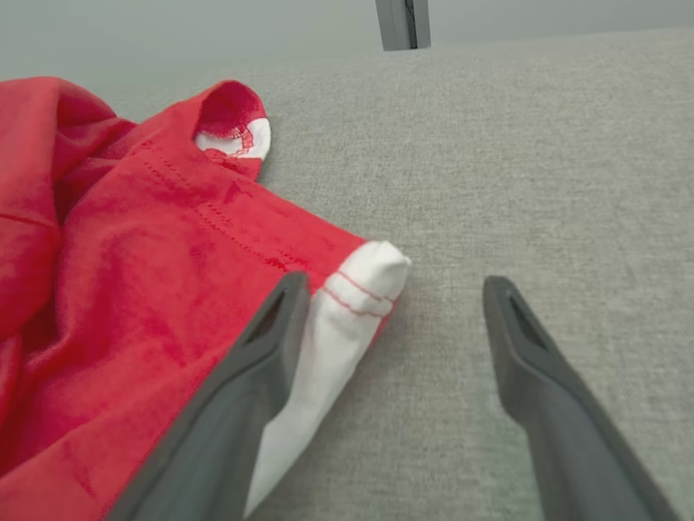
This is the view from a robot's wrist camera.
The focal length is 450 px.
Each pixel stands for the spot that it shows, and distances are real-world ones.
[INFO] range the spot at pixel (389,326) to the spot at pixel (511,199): 70 mm
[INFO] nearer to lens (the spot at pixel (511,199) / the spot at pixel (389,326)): the spot at pixel (389,326)
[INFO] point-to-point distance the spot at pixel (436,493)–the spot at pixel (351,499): 20 mm
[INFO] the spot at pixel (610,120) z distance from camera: 184 mm
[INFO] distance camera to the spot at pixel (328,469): 111 mm
